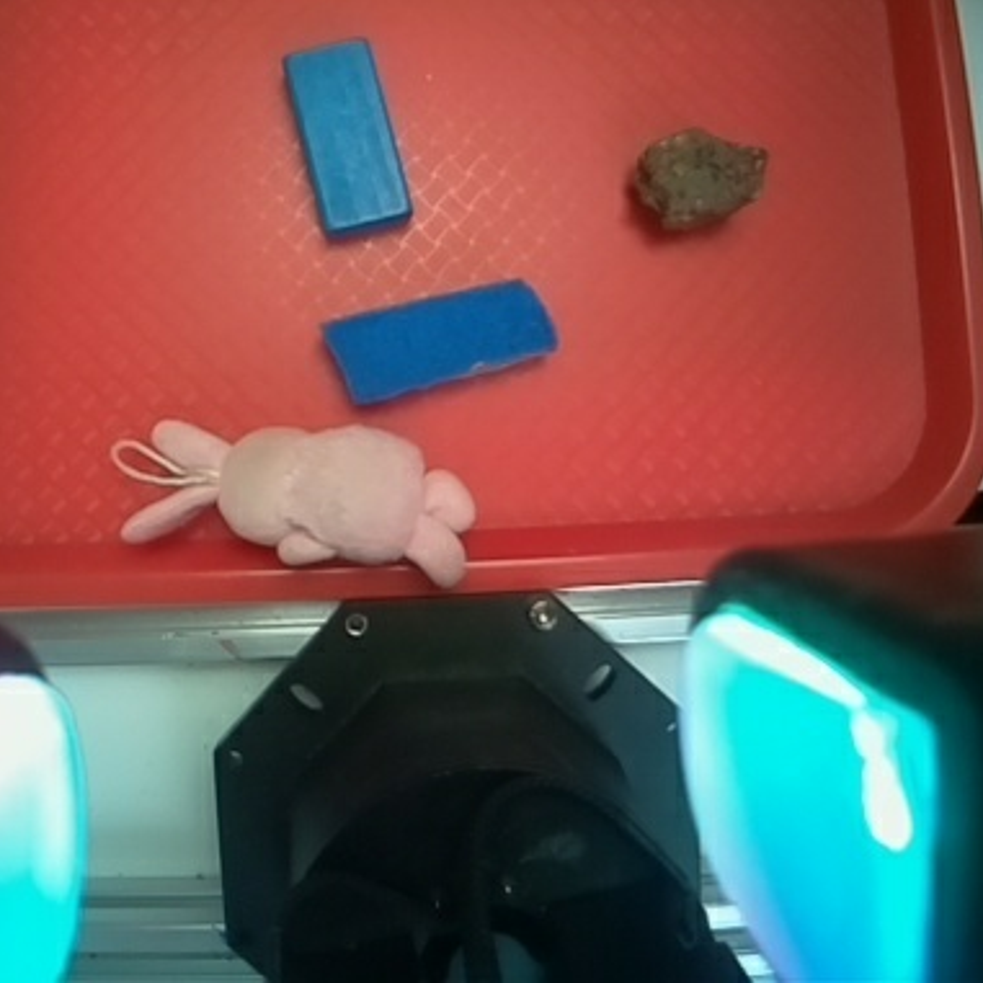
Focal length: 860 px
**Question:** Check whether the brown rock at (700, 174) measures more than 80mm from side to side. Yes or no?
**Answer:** no

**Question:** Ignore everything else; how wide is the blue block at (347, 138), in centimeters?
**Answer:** Best guess: 3.0cm.

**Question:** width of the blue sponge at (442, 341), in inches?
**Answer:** It measures about 1.1in.

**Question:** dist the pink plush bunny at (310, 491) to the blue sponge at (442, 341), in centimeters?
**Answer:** Estimated: 6.6cm.

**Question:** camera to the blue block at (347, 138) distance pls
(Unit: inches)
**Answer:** The depth is 11.1in.

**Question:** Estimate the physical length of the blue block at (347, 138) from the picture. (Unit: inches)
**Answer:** close to 2.5in

